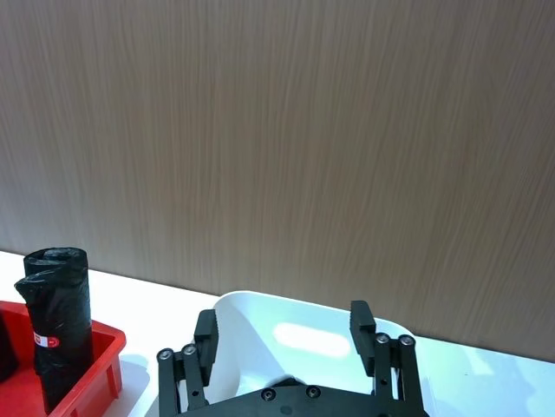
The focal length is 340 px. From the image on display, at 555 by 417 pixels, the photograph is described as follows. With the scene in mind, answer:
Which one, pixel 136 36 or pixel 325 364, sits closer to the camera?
pixel 325 364

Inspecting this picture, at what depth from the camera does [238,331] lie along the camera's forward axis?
0.35 metres

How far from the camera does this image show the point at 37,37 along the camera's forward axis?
1.322ft

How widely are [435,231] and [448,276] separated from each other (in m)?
0.07

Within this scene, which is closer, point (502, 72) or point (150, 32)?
point (502, 72)

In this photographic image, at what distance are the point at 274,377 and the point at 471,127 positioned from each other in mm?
338

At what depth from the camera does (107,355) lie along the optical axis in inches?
12.39

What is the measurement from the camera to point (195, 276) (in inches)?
19.90

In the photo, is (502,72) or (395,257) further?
(395,257)

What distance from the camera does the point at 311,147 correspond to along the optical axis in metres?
0.39

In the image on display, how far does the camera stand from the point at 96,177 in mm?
467

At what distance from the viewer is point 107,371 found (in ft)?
1.09

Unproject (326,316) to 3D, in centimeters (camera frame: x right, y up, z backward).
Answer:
(5.0, -10.6, -33.6)

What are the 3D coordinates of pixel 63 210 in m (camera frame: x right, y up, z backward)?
(-0.314, -0.002, -0.502)

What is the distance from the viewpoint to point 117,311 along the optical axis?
0.47m

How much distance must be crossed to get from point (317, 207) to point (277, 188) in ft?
0.18

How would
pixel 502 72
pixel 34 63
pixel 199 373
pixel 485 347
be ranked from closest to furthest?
pixel 199 373 < pixel 502 72 < pixel 34 63 < pixel 485 347

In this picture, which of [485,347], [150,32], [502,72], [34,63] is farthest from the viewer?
[485,347]

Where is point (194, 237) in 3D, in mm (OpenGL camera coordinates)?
(-113, -40, -476)

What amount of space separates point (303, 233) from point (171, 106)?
224mm

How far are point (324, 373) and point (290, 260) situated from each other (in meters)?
0.15

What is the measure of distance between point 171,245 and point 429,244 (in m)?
0.34

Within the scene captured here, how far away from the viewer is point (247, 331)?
0.35 metres
